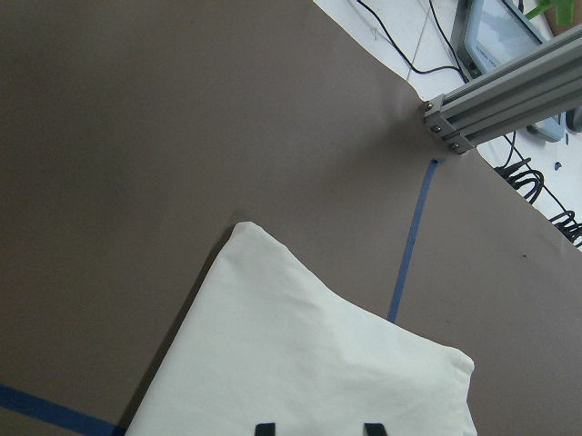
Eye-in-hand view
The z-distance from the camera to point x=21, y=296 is 0.24 metres.
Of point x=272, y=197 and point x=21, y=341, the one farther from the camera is point x=272, y=197.
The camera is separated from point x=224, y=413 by 0.28 metres.
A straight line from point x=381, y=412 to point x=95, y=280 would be 0.25 metres long.
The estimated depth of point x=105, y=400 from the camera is 0.25 metres.
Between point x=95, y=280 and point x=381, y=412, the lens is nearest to point x=95, y=280.
